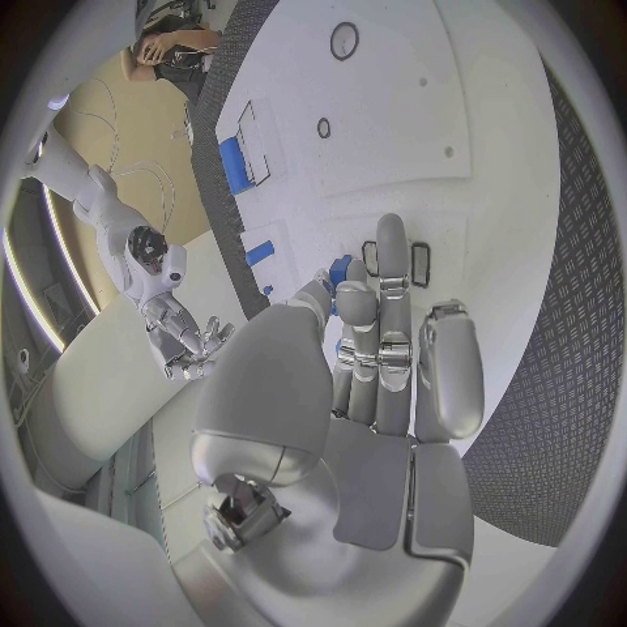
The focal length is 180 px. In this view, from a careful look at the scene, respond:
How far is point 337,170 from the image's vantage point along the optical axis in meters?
0.105

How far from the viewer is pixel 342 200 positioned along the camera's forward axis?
119 millimetres

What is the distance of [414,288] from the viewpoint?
10.4 centimetres

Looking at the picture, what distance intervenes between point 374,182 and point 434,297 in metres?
0.067

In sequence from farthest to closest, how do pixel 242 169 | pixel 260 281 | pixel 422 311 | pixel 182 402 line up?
pixel 182 402
pixel 260 281
pixel 242 169
pixel 422 311

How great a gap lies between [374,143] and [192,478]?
1.473 metres

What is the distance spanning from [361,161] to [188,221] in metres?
1.679

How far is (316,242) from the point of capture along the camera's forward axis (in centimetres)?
16.2

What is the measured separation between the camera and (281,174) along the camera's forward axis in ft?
0.482

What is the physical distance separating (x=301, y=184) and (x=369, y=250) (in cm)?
8.0

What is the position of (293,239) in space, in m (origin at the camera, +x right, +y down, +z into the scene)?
(-0.026, -0.070, 0.192)

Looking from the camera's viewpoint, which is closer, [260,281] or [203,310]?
[260,281]

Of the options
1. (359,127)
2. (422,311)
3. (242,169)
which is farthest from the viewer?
(242,169)

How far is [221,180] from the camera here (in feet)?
0.968

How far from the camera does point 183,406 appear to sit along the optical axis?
1.268 metres

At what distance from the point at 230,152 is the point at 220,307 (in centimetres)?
173.5

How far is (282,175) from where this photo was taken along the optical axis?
153 mm

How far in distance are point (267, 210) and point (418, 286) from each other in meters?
0.190

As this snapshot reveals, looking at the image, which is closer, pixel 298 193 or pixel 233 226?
pixel 298 193

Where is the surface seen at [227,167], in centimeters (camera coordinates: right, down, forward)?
(-11.0, -14.8, 17.5)

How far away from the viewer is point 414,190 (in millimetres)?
79

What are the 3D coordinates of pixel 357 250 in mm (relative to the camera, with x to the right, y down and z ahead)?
(31, -41, 128)
